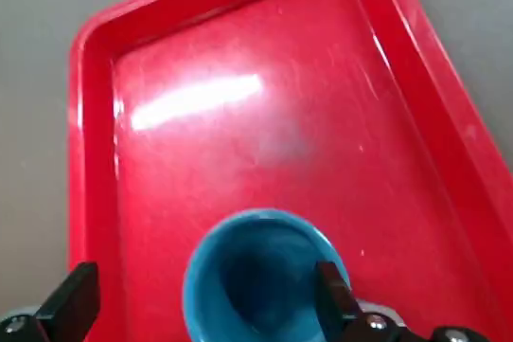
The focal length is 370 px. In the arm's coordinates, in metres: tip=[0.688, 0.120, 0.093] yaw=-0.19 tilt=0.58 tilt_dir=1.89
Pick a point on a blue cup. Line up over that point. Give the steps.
Blue cup: pixel (257, 291)
Where the gripper would land: (253, 269)
Offset right in the image ≈ 0.001 m
Offset up in the image ≈ -0.011 m
Image right, in the arm's axes = (cos(yaw), sin(yaw)) = (cos(-0.19), sin(-0.19)) = (0.982, -0.189)
Image up, in the arm's axes = (-sin(yaw), cos(yaw)) = (0.189, 0.982)
Move = offset right × image right + offset up × image up = 0.001 × (0.982, -0.189) + (-0.011) × (0.189, 0.982) = (-0.001, -0.011) m
Goal = tip + move = (0.688, 0.120) + (-0.001, -0.011) = (0.687, 0.109) m
Length of the move = √((-0.001)² + (-0.011)²) = 0.011 m
Lined up before the move (within 0.02 m)? 0.011 < 0.02, so yes
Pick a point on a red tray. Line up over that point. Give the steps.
Red tray: pixel (209, 135)
Where the gripper would land: (253, 269)
Offset right in the image ≈ -0.034 m
Offset up in the image ≈ 0.097 m
Image right, in the arm's axes = (cos(yaw), sin(yaw)) = (cos(-0.19), sin(-0.19)) = (0.982, -0.189)
Image up, in the arm's axes = (-sin(yaw), cos(yaw)) = (0.189, 0.982)
Move = offset right × image right + offset up × image up = -0.034 × (0.982, -0.189) + 0.097 × (0.189, 0.982) = (-0.015, 0.102) m
Goal = tip + move = (0.688, 0.120) + (-0.015, 0.102) = (0.673, 0.222) m
Length of the move = √((-0.015)² + 0.102²) = 0.103 m
Lined up before the move (within 0.02 m)? 0.103 ≥ 0.02, so no
